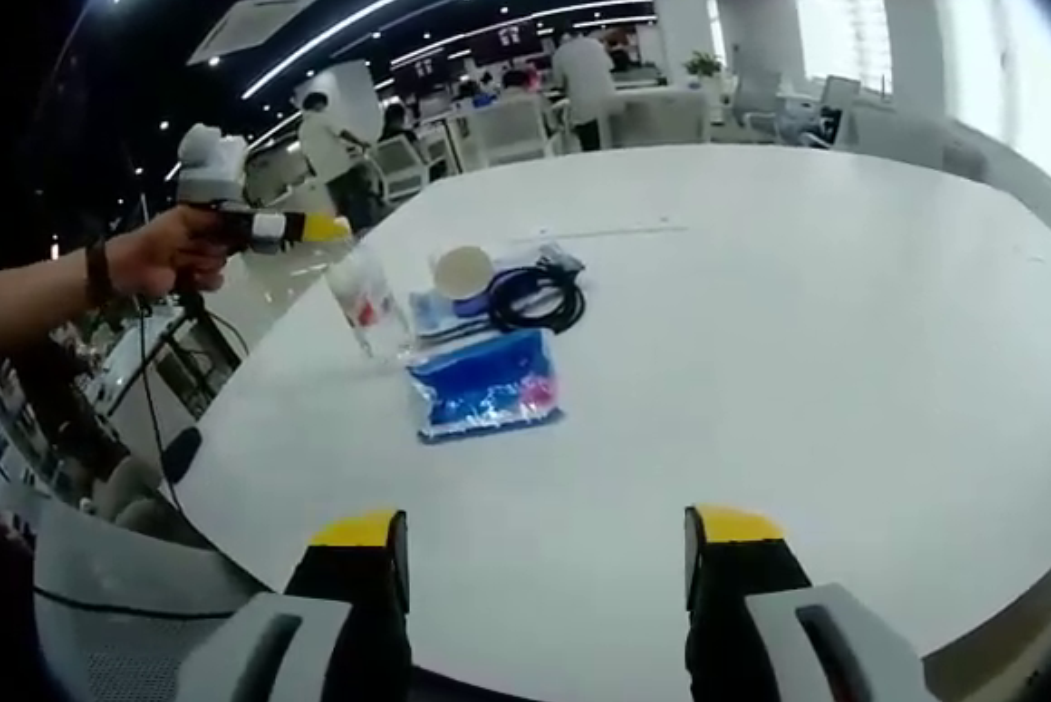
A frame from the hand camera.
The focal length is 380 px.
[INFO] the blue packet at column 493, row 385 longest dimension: 5 inches
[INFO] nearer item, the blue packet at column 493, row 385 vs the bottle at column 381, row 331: the blue packet
